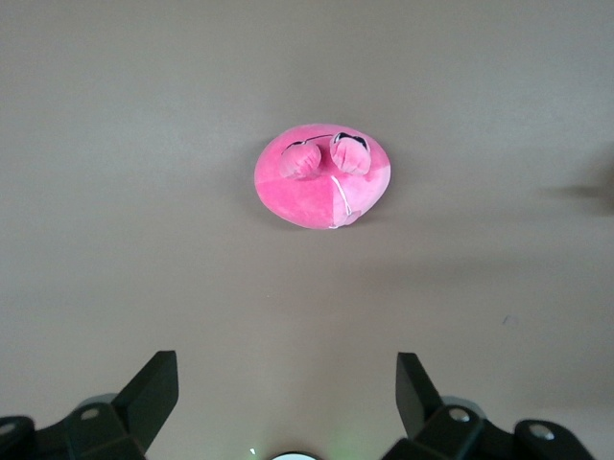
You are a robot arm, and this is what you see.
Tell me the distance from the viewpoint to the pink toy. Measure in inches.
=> 18.3
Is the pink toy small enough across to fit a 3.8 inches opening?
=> nope
